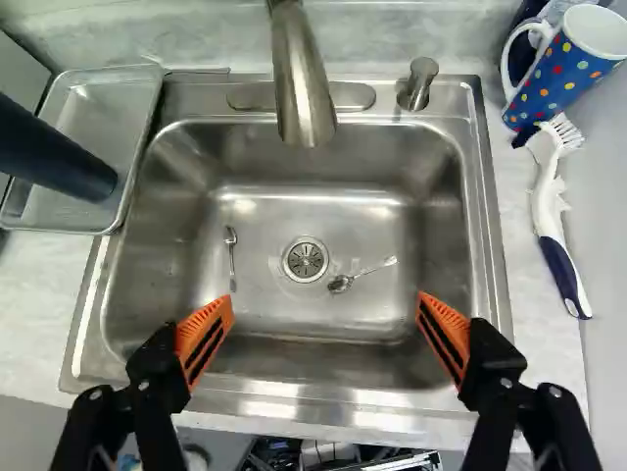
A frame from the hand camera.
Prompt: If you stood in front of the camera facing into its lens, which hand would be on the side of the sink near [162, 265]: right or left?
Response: Right.

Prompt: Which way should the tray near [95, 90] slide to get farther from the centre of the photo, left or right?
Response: Left.

